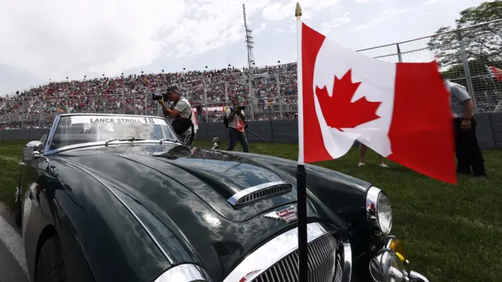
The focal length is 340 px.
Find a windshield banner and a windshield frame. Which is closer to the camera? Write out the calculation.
Windshield banner: pixel (117, 119), depth ≈ 338.9 cm
Windshield frame: pixel (98, 143), depth ≈ 305.7 cm
Comparison: 305.7 < 338.9
Closer to the camera: windshield frame
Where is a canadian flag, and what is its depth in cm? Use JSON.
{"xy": [372, 107], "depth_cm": 165.0}
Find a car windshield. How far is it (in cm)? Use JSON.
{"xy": [109, 129], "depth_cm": 323.9}
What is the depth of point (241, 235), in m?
1.730
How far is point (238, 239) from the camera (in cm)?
170.7
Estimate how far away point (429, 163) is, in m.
1.538
